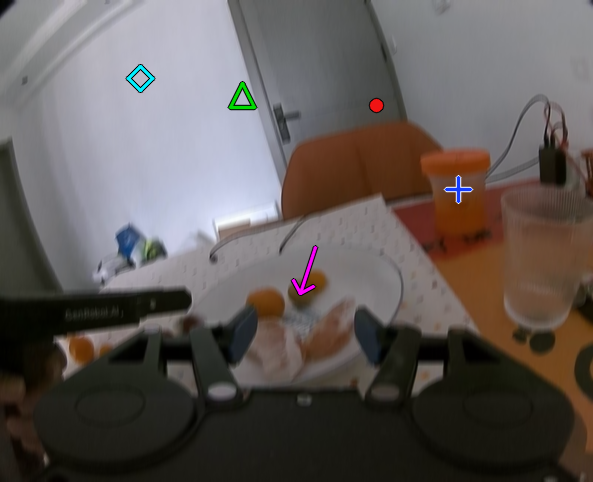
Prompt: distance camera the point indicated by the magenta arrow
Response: 27.6 cm

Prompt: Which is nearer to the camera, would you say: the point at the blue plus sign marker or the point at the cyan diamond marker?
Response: the point at the blue plus sign marker

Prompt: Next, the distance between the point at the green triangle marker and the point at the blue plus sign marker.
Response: 159.7 cm

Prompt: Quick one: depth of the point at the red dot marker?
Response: 151.4 cm

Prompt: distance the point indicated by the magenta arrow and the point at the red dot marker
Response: 159.8 cm

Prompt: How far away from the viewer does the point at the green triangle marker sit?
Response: 154.8 cm

